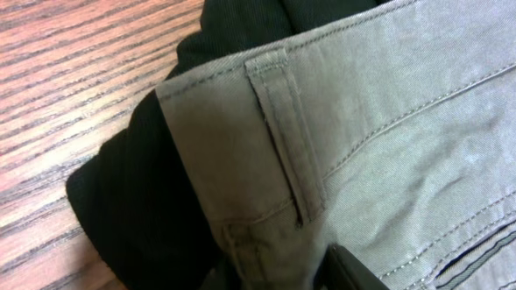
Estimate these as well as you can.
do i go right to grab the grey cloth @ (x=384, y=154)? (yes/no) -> Yes.
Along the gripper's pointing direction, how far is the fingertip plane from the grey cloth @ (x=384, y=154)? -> The grey cloth @ (x=384, y=154) is 1 inch ahead.
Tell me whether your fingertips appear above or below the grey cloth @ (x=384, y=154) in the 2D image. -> The fingertips appear below the grey cloth @ (x=384, y=154) in the 2D image.
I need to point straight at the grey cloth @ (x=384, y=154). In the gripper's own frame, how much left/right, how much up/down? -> Move 3.9 cm to the right and 2.8 cm up.
